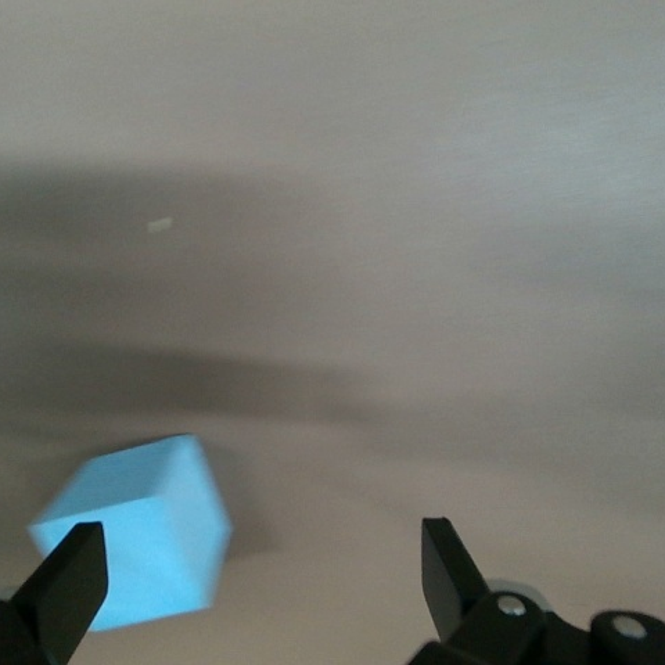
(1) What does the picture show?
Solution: A black two-fingered gripper is open above a plain surface, with a light blue block by its left finger.
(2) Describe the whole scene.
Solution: A light blue block sits on a plain, greyish-beige surface at the lower left, partly hidden by a black gripper finger. Another black finger with round metal screws is at the lower right. Soft shadows fall across the surface, and a small pale mark is visible at the upper left.
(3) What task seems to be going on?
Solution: Possibly picking up or placing a block
(4) Relative to the gripper, where exactly is the block at (x=137, y=532): left/right, above/below, ahead/behind?
Solution: 2.1 in left, then 1.0 in down, then 2.0 in forward
